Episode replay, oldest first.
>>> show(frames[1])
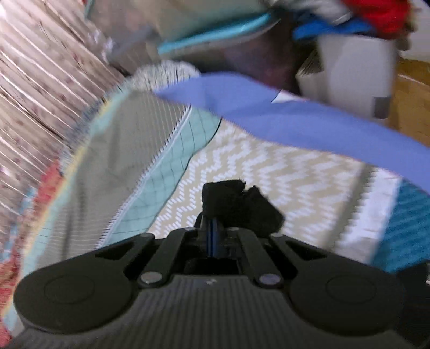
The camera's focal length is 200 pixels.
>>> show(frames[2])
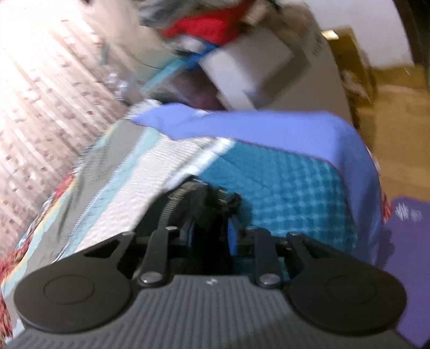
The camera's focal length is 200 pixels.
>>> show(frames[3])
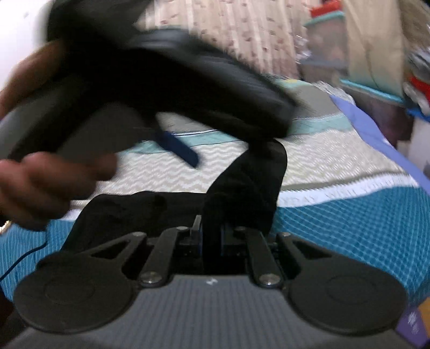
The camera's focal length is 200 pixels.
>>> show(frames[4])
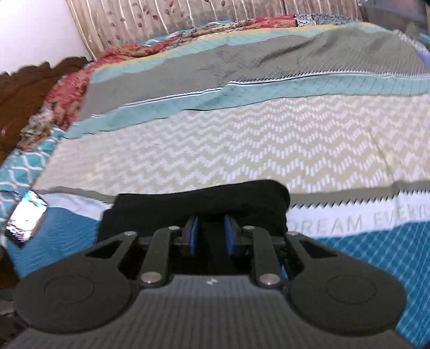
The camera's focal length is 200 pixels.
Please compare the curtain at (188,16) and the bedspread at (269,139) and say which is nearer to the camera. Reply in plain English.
Pretty sure it's the bedspread.

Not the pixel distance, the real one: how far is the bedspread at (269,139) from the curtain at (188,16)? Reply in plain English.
roughly 1.236 m

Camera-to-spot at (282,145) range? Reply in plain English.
I'd estimate 0.318 m.

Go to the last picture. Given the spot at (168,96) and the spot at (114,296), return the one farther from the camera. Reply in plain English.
Looks like the spot at (168,96).

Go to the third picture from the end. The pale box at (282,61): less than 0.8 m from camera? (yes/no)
Yes

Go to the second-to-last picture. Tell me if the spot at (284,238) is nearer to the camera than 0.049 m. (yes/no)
No

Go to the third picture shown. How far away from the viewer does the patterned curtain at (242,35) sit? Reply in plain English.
1.147 m from the camera.

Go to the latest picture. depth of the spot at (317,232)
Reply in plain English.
It's 0.196 m away.

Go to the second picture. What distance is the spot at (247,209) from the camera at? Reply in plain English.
Maybe 0.202 m.

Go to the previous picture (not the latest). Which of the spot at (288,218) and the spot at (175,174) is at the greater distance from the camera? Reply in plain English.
That's the spot at (175,174).

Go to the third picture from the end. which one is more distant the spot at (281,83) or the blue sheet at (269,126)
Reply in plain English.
I'd go with the spot at (281,83).

